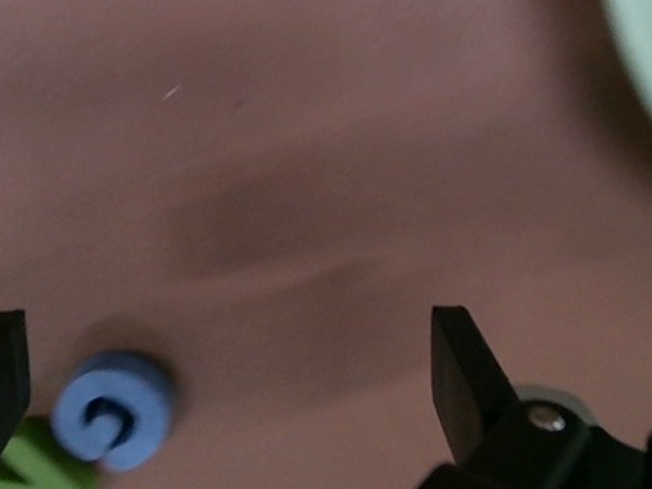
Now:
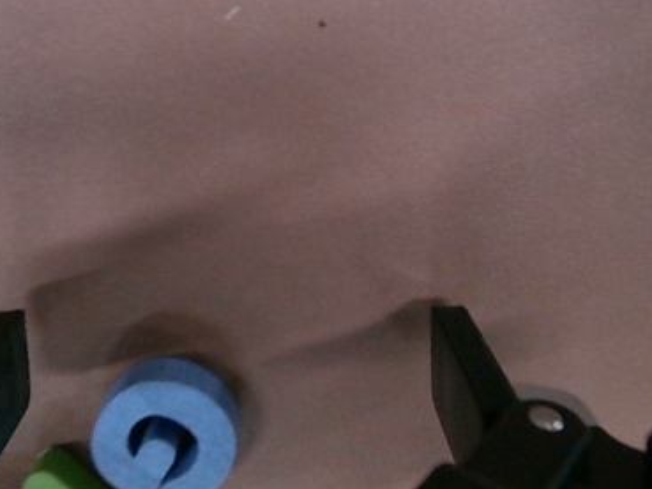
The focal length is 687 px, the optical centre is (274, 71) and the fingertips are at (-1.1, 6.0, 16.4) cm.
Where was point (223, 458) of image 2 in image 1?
[159, 430]
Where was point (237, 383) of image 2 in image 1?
[172, 373]
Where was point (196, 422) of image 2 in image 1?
[138, 402]
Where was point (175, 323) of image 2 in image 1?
[125, 325]
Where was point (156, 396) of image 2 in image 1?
[106, 381]
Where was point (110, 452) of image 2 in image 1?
[69, 423]
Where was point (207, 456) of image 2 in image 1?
[146, 428]
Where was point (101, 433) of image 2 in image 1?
[62, 408]
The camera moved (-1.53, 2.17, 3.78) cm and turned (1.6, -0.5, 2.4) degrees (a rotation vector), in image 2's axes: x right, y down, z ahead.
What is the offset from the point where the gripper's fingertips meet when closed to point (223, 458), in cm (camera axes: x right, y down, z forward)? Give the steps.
Match in image 1: (159, 430)
Lens distortion: small
Corrected for the turn = (159, 430) rotated by (-1.6, 0.5, -2.4) degrees = (179, 459)
Disparity in x = 179 - 223 = -44 px
Pixels from centre = 179 - 274 = -95 px
Depth = (focal length * move right - pixels from centre * move ahead) / disparity = (687 * (-1.53) - (-95) * 3.78) / (-44) = (-1051.11 - (-359.1)) / (-44) = -692.01 / (-44) = 15.7 cm
Right of the camera = (x - centre x) * depth / focal length = (223 - 274) * 15.7 / 687 = -1.2 cm
Down from the camera = (y - centre y) * depth / focal length = (458 - 71) * 15.7 / 687 = 8.8 cm
From the fingertips = (right, down, depth) - fingertips = (-1.2, 8.8, 15.7) - (-1.1, 6.0, 16.4) = (-0.1, 2.8, -0.7) cm
Would the fingertips close on that exact spot? no
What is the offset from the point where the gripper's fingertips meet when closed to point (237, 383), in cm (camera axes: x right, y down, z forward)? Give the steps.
Match in image 1: (172, 373)
Lens distortion: small
Corrected for the turn = (172, 373) rotated by (-1.6, 0.5, -2.4) degrees = (190, 400)
Disparity in x = 190 - 237 = -47 px
Pixels from centre = 190 - 274 = -84 px
Depth = (focal length * move right - pixels from centre * move ahead) / disparity = (687 * (-1.53) - (-84) * 3.78) / (-47) = (-1051.11 - (-317.52)) / (-47) = -733.59 / (-47) = 15.6 cm
Right of the camera = (x - centre x) * depth / focal length = (237 - 274) * 15.6 / 687 = -0.8 cm
Down from the camera = (y - centre y) * depth / focal length = (383 - 71) * 15.6 / 687 = 7.1 cm
From the fingertips = (right, down, depth) - fingertips = (-0.8, 7.1, 15.6) - (-1.1, 6.0, 16.4) = (0.3, 1.1, -0.8) cm
Would the fingertips close on that exact spot? maybe
